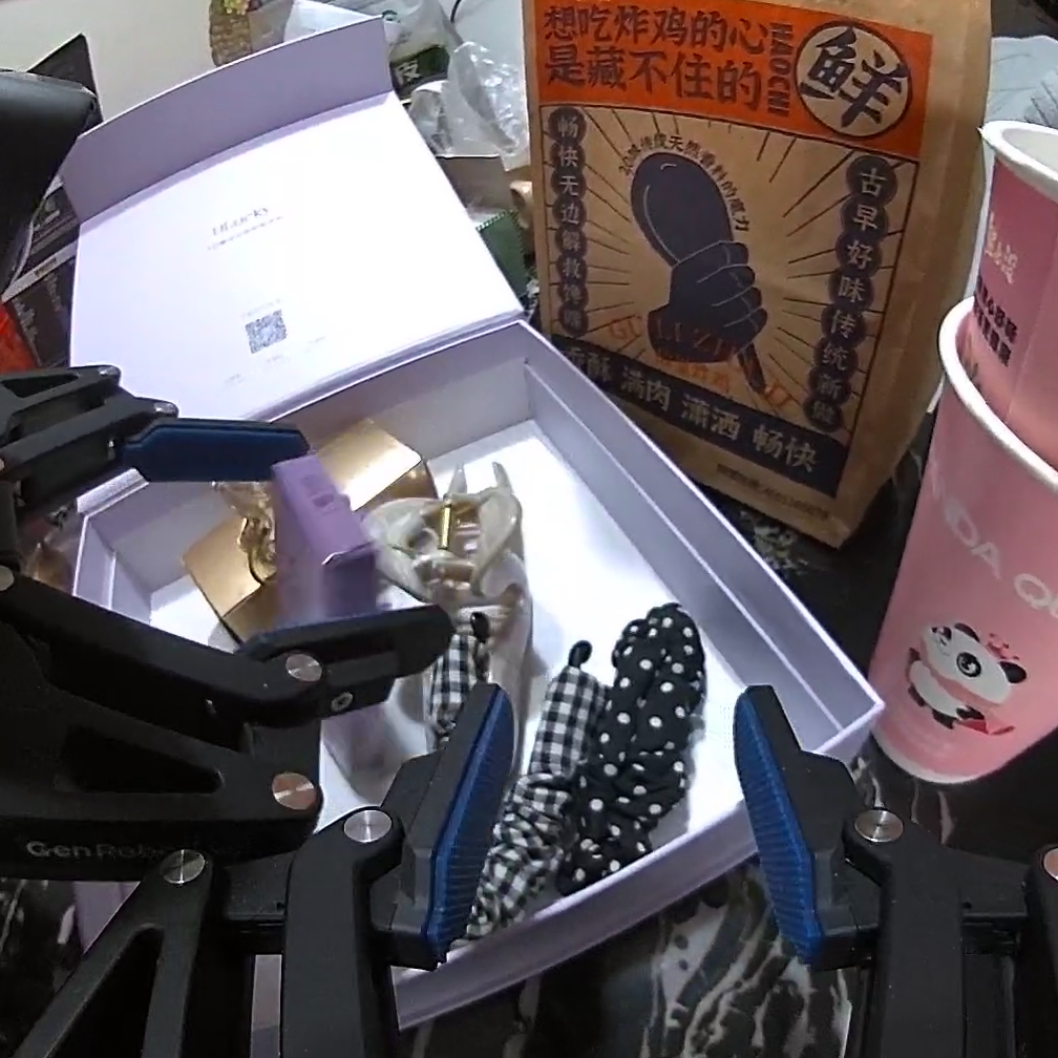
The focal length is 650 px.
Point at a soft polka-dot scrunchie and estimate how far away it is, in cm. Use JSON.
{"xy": [633, 777], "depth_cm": 16.4}
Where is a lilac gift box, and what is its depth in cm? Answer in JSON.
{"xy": [277, 256], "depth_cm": 26.4}
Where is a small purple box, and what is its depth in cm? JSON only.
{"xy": [323, 545], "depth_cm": 13.9}
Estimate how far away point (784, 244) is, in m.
0.18
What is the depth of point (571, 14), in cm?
16.6
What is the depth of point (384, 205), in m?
0.28
